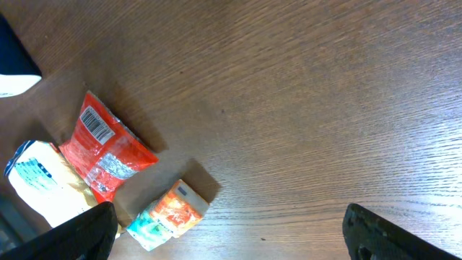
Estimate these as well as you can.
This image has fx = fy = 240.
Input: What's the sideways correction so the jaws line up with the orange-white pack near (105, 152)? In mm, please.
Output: Left: 151 mm
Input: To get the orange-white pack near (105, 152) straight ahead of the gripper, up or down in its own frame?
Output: Down
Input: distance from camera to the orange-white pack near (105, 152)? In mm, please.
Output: Around 282 mm
